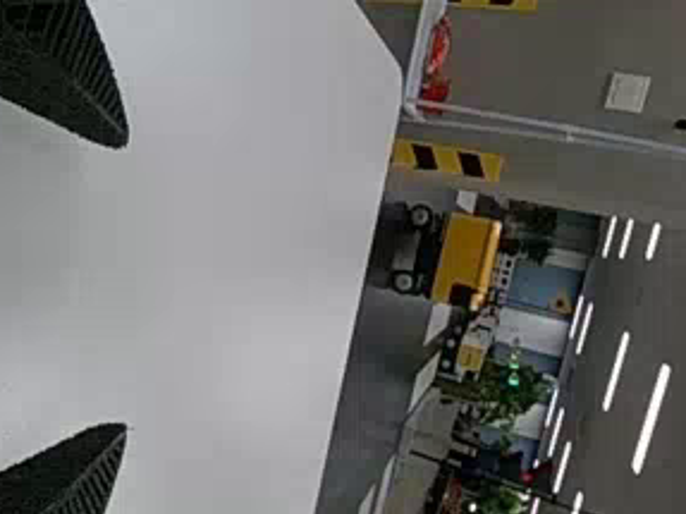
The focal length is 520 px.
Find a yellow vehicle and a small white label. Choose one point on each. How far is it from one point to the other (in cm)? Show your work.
Yellow vehicle: pixel (448, 278), depth ≈ 407.8 cm
Small white label: pixel (629, 87), depth ≈ 181.1 cm
Offset in the image plane ≈ 66.8 cm
Depth offset = 407.8 − 181.1 = 226.7 cm
Total distance = √(offset in the image plane² + depth offset²) = √(66.8² + 226.7²) = 236.3 cm
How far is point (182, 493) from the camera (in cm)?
33.7
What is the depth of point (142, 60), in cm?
22.2
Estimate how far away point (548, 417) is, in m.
11.266
